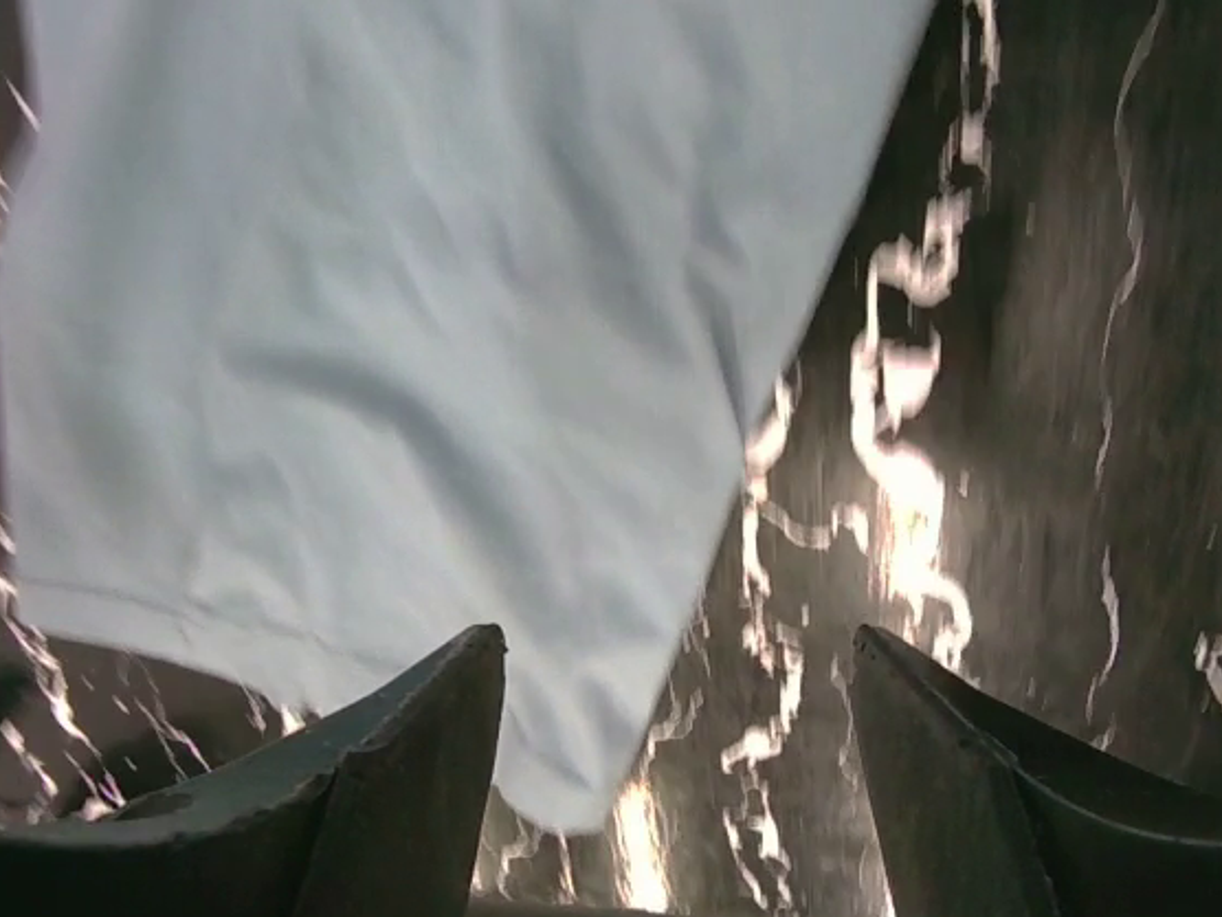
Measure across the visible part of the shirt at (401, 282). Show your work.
Physical size ≈ 22.9 cm
Edge pixels: (33, 136), (754, 422)
Size in the image = √((754 - 33)² + (422 - 136)²) = 776 px
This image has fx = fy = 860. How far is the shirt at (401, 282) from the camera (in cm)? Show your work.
Depth = focal length · physical size / size in the image = 860 · 22.9 / 776 = 25.4 cm
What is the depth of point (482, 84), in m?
0.21
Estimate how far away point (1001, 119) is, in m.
0.20
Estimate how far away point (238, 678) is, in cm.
32.1
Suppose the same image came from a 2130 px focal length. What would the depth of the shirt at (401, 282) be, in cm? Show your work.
Depth = focal length · physical size / size in the image = 2130 · 22.9 / 776 = 62.9 cm
